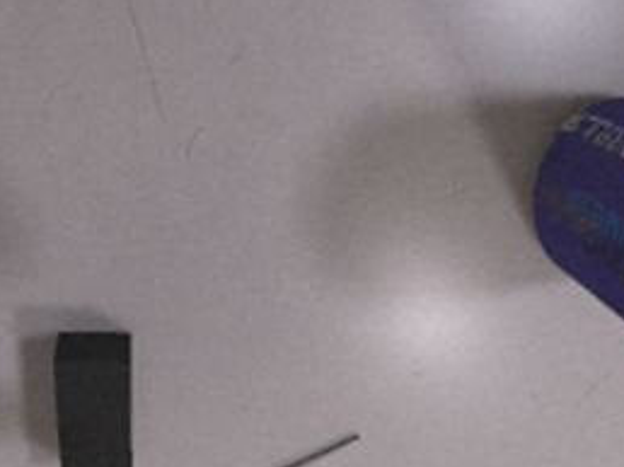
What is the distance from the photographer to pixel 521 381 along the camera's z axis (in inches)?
10.24

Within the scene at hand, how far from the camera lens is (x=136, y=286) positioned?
0.213m

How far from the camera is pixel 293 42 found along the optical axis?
19.9 cm

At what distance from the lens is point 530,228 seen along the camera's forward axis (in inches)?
9.35

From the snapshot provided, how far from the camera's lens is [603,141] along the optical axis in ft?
0.661

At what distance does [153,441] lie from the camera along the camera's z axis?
0.233m

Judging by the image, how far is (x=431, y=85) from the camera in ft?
0.696

